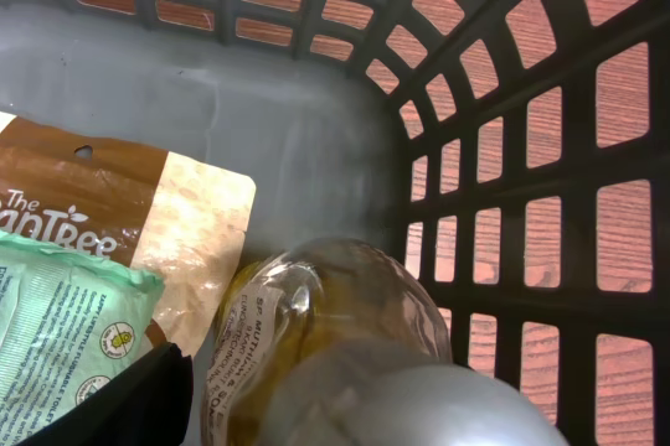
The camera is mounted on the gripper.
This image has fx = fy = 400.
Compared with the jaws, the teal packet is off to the left.
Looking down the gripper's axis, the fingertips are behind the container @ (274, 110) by 14.1 cm.
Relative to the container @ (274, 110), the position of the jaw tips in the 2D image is lower.
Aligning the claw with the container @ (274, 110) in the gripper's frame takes 0.8 cm left and 3.3 cm up.
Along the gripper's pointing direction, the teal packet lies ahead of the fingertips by 3.4 cm.
